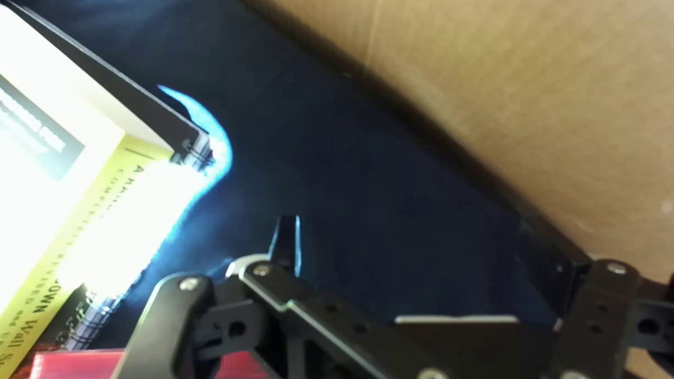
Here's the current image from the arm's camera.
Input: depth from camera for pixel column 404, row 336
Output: Around 8.2cm.
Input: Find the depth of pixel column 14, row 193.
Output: Around 18.7cm.
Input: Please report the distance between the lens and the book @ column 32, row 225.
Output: Around 18.6cm.
